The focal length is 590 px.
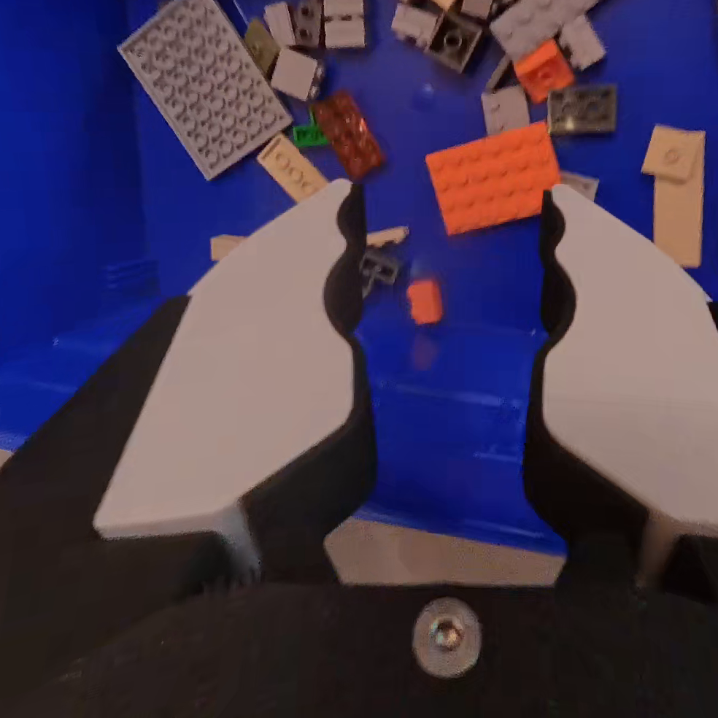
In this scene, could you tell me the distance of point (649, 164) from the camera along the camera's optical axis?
18.3 centimetres

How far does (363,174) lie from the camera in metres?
0.225

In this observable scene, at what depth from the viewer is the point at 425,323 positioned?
24.6 centimetres

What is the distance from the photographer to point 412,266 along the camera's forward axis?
238 millimetres

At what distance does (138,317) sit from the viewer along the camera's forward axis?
0.899 ft

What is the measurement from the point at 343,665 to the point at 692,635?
0.029 meters

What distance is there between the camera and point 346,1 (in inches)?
7.77

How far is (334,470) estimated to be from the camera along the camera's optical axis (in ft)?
0.249

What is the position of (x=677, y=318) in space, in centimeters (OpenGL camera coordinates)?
(4.8, 0.7, -8.3)

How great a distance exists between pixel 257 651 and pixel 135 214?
0.824ft

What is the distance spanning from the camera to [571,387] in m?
0.077

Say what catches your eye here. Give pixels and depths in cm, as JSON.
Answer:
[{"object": "orange plate", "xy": [492, 176], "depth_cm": 20.5}, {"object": "large grey plate", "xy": [203, 77], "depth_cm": 23.2}, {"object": "small orange brick", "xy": [425, 300], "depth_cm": 23.4}]

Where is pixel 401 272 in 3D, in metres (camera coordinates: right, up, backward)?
(0.019, 0.039, -0.241)
